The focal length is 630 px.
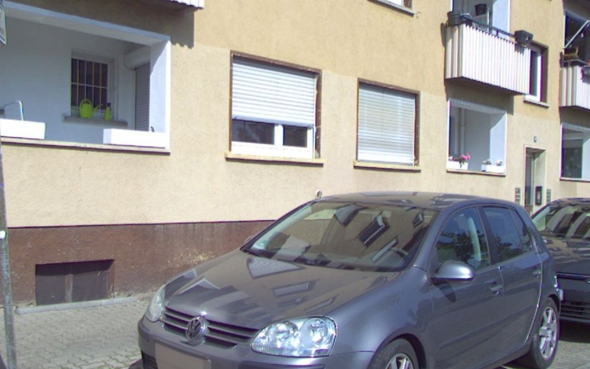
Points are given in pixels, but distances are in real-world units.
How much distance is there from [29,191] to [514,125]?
11.7 meters

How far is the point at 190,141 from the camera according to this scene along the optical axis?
26.7 ft

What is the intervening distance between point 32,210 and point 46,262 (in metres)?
0.56

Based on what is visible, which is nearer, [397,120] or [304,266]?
[304,266]

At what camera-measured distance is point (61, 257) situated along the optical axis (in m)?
6.76

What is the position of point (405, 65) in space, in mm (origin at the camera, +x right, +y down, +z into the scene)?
(1950, -2058, 11882)

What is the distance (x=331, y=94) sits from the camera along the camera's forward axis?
10.3m

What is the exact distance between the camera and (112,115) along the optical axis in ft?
28.9

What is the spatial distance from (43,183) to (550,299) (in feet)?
16.5

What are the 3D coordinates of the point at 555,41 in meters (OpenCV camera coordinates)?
(6.34, -3.41, 16.82)

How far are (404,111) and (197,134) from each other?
504cm

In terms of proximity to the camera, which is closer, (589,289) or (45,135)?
(45,135)

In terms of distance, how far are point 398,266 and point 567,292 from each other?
3.51 meters

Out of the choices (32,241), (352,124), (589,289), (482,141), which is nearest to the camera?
(32,241)

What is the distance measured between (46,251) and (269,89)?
415cm

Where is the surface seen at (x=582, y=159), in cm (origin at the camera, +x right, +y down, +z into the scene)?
(894, -74, 2151)

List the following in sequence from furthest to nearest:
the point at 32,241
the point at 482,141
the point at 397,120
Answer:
1. the point at 482,141
2. the point at 397,120
3. the point at 32,241

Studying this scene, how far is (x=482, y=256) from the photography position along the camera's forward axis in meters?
4.99

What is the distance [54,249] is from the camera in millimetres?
6691

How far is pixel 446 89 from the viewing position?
42.5 ft

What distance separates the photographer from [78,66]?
8258 mm

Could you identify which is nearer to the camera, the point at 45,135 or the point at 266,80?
the point at 45,135

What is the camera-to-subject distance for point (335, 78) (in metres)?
10.4
